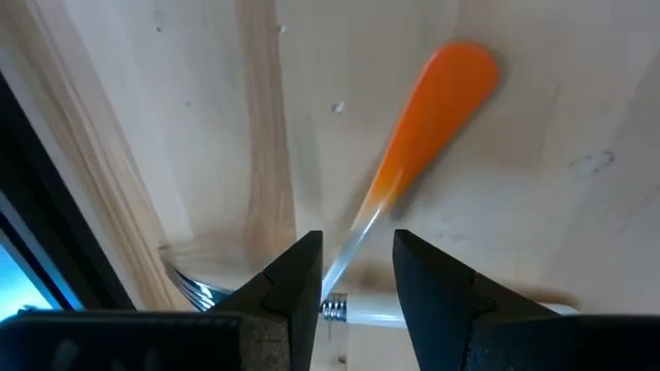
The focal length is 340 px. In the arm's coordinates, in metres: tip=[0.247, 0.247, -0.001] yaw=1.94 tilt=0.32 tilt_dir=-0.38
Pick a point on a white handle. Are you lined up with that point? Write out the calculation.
White handle: at (377, 310)
Where the gripper would land: (365, 237)
Gap right in the image ≈ 0.006 m
Gap up in the image ≈ -0.030 m
Image right, in the arm's axes = (cos(yaw), sin(yaw)) = (cos(1.94), sin(1.94)) = (-0.361, 0.933)
Image up, in the arm's axes = (-sin(yaw), cos(yaw)) = (-0.933, -0.361)
Move = gap right × image right + gap up × image up = 0.006 × (-0.361, 0.933) + (-0.030) × (-0.933, -0.361) = (0.026, 0.016) m
New position = tip + move = (0.247, 0.247) + (0.026, 0.016) = (0.273, 0.263) m
Length of the move = √(0.026² + 0.016²) = 0.031 m
Lined up (within 0.02 m)? 0.031 ≥ 0.02, so no
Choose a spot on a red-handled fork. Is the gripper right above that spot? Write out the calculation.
Red-handled fork: at (428, 119)
Where the gripper would land: (365, 237)
Gap right in the image ≈ 0.013 m
Gap up in the image ≈ 0.043 m
Image right, in the arm's axes = (cos(yaw), sin(yaw)) = (cos(1.94), sin(1.94)) = (-0.361, 0.933)
Image up, in the arm's axes = (-sin(yaw), cos(yaw)) = (-0.933, -0.361)
Move = gap right × image right + gap up × image up = 0.013 × (-0.361, 0.933) + 0.043 × (-0.933, -0.361) = (-0.045, -0.003) m
New position = tip + move = (0.247, 0.247) + (-0.045, -0.003) = (0.202, 0.244) m
Length of the move = √((-0.045)² + (-0.003)²) = 0.045 m
Lined up (within 0.02 m)? 0.045 ≥ 0.02, so no
